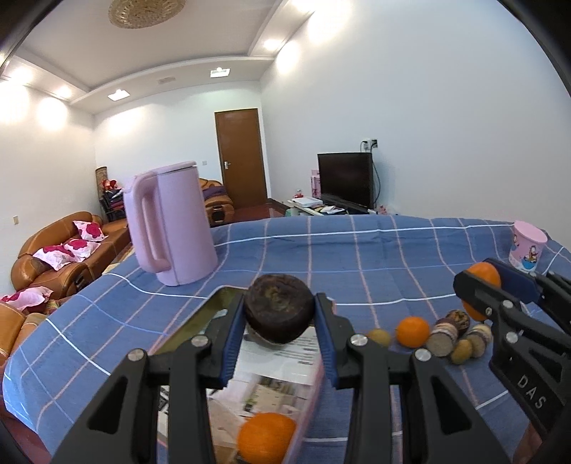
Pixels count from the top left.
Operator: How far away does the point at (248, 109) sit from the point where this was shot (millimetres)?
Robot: around 3759 mm
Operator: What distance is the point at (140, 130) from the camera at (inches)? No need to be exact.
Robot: around 124 in
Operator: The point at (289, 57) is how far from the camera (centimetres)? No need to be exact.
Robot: around 223 cm
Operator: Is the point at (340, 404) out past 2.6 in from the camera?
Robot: yes
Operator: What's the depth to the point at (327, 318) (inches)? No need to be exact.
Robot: around 4 in
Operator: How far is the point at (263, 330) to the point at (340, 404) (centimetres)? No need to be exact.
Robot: around 12 cm
